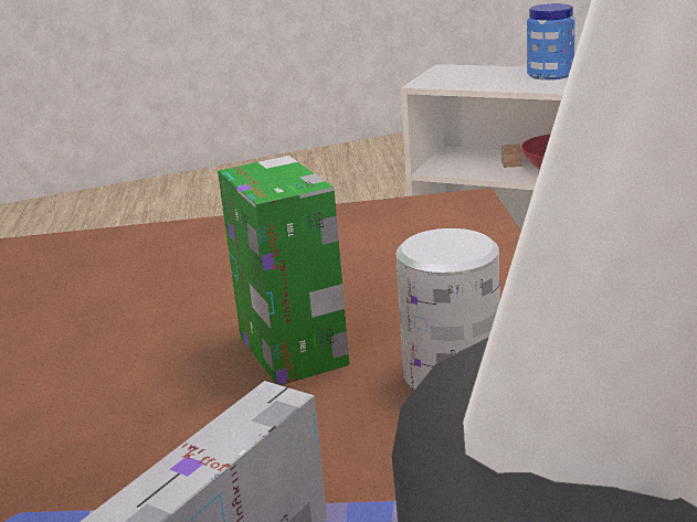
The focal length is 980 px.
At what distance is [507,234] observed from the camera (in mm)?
996

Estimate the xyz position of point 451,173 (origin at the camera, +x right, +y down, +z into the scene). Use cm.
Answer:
(18.0, -15.3, 171.3)

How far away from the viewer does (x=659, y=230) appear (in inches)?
9.99

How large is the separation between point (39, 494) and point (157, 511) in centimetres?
21.0

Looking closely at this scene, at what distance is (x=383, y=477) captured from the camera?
64.1 cm

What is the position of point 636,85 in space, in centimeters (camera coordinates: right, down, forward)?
(7.4, -4.5, 24.9)

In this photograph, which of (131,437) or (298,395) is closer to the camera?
(298,395)

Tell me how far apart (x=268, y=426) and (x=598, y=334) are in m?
0.30

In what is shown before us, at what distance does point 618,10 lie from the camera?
254 millimetres

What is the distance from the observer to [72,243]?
3.494ft

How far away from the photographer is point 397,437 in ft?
1.25

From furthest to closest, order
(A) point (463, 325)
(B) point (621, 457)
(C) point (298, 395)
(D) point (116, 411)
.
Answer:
(D) point (116, 411) → (A) point (463, 325) → (C) point (298, 395) → (B) point (621, 457)

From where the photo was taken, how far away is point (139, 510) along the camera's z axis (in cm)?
48.0

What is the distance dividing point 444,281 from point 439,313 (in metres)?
0.03

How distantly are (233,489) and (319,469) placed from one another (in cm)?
8.2

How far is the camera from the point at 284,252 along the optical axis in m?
0.72

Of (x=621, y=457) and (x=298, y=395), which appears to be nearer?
(x=621, y=457)
